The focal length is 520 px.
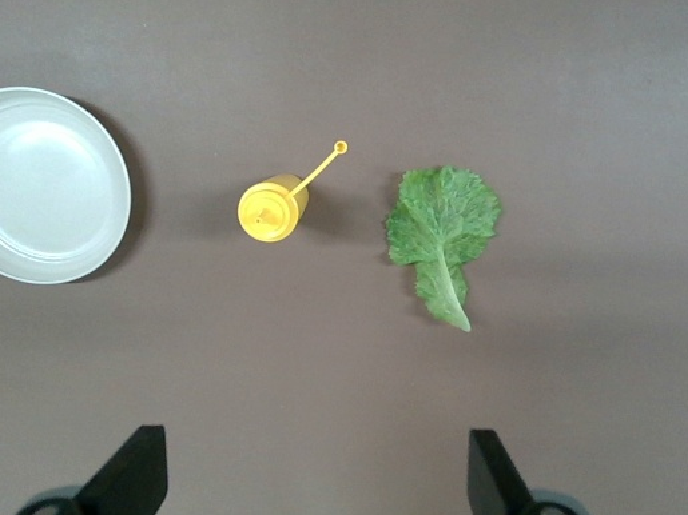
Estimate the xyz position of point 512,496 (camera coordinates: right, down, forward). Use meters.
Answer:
(0.037, 0.053, 0.114)

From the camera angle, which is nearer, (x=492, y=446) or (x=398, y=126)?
(x=492, y=446)

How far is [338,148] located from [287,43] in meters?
0.116

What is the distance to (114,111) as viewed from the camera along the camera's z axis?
0.531 m

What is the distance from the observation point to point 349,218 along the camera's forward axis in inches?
21.75

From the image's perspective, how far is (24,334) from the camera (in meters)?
0.586

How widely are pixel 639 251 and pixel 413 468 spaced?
35.9 cm

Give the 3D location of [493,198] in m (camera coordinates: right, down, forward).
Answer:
(0.157, -0.062, 0.537)

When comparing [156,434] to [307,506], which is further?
[307,506]

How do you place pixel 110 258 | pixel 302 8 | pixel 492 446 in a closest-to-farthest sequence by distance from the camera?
pixel 492 446, pixel 302 8, pixel 110 258

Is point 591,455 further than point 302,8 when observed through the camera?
Yes

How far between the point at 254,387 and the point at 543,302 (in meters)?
0.340

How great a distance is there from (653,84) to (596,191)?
0.120 meters

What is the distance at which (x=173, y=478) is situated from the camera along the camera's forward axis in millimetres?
624

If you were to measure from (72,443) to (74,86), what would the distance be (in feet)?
1.337

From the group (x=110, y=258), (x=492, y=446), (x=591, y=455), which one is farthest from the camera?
(x=591, y=455)

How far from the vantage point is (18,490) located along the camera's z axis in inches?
24.78

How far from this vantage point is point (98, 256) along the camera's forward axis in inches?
21.46

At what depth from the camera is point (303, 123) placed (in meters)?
0.531

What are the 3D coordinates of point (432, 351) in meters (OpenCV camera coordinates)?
(0.100, 0.107, 0.584)

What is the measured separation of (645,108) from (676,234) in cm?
14.1

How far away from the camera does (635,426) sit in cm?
59.9

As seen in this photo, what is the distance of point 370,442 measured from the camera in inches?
23.99
